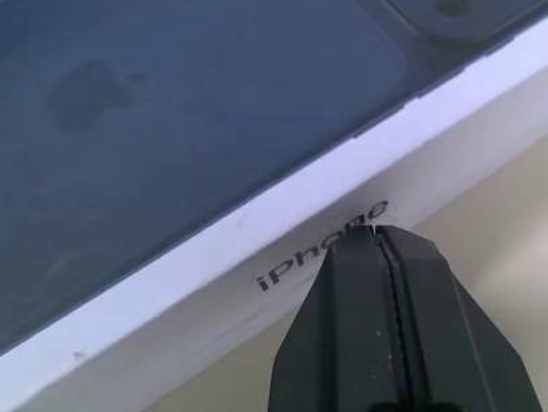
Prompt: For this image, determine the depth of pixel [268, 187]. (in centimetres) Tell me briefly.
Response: The camera is separated from pixel [268, 187] by 9 cm.

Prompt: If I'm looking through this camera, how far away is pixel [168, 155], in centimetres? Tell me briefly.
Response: Relative to the camera, pixel [168, 155] sits at a depth of 9 cm.

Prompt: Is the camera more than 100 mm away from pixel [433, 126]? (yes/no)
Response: No

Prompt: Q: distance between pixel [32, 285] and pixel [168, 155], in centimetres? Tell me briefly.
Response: The vector from pixel [32, 285] to pixel [168, 155] has a length of 3 cm.

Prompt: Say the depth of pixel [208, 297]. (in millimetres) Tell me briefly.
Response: The camera is separated from pixel [208, 297] by 85 mm.

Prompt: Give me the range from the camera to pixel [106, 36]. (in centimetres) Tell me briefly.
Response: Pixel [106, 36] has a depth from the camera of 11 cm.

